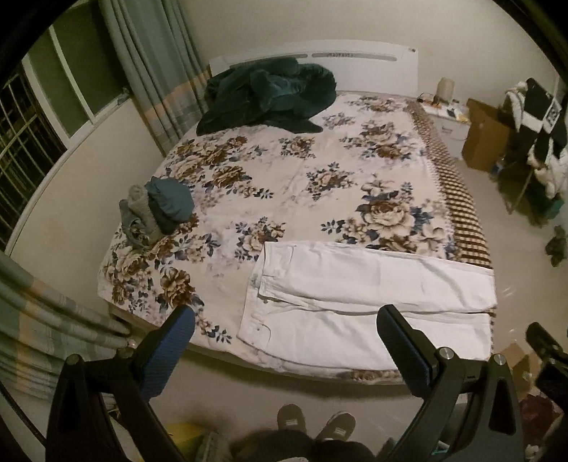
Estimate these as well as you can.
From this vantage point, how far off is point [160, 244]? 0.817 m
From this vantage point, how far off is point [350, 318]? 0.531 m
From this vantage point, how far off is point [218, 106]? 1.197 m
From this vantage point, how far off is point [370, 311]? 0.541 m
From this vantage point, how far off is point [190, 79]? 1.403 m
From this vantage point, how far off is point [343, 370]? 0.475 m
